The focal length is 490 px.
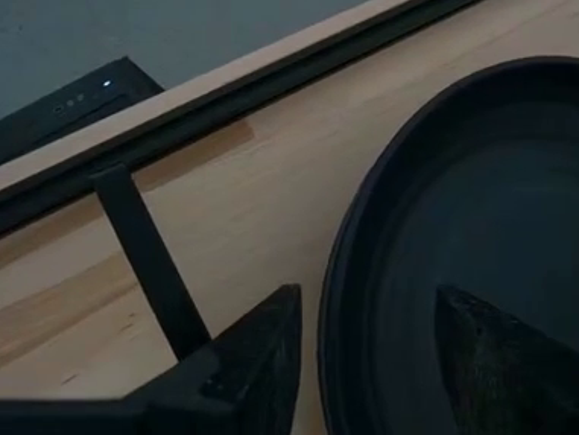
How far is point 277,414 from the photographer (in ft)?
0.257

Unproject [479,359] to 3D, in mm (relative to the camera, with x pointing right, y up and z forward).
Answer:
(32, -24, 79)

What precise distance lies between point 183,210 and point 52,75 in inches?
40.25

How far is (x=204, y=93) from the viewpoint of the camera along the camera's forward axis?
33.7cm

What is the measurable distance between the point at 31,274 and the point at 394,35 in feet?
0.975

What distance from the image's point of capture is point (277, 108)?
0.359m

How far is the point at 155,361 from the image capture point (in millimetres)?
307

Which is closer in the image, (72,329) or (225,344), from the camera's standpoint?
(225,344)

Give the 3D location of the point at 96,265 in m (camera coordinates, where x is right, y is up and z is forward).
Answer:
(-0.119, -0.030, 0.316)

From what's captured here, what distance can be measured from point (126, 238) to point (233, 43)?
1.219 meters

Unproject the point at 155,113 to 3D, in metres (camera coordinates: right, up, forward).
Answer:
(-0.086, 0.067, 0.328)

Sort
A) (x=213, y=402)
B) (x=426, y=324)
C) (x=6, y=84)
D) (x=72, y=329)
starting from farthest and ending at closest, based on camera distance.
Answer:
(x=6, y=84) > (x=72, y=329) > (x=426, y=324) > (x=213, y=402)

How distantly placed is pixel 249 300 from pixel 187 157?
0.106 metres

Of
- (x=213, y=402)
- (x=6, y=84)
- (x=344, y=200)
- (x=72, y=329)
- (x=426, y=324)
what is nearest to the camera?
(x=213, y=402)

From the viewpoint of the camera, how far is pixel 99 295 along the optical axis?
12.26 inches

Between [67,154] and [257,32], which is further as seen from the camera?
[257,32]

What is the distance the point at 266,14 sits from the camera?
4.287 ft

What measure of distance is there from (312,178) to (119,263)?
5.48 inches

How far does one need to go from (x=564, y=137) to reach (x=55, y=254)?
0.286m

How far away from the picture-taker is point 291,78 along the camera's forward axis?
35.5 cm

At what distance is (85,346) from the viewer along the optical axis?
30.3 cm

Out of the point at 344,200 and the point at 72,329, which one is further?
the point at 344,200

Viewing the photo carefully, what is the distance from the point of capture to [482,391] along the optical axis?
0.258 ft
